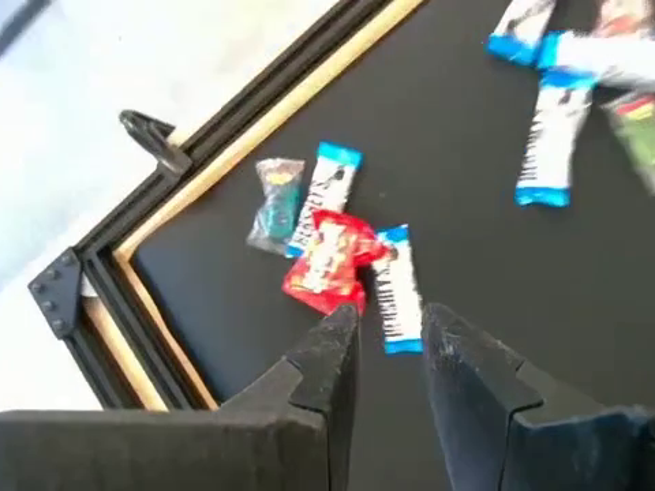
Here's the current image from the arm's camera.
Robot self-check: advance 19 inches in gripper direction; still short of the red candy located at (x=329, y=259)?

No

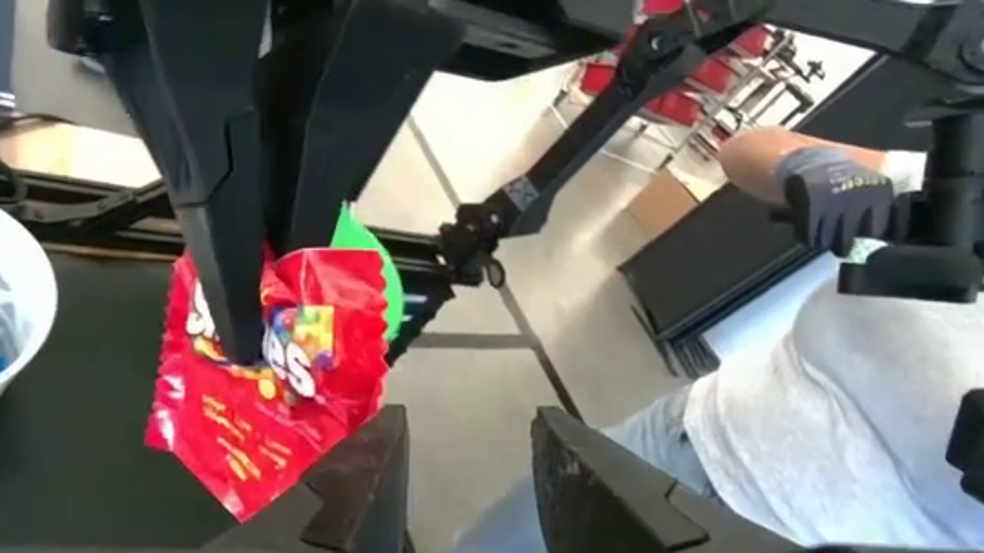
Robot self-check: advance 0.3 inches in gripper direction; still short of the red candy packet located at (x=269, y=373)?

Yes

